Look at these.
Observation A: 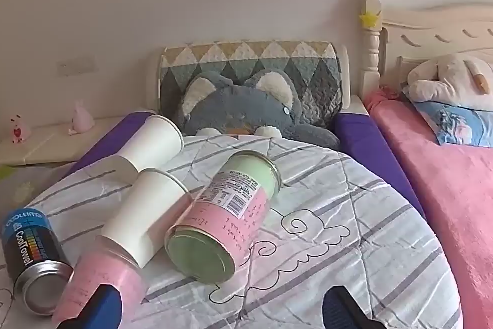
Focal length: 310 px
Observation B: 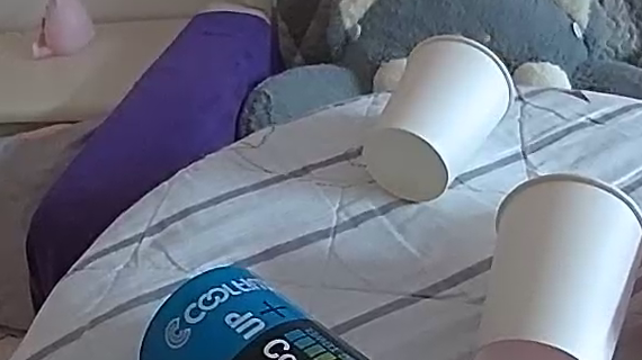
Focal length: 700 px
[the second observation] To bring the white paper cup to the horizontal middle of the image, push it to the left.
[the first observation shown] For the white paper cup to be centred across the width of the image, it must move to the right.
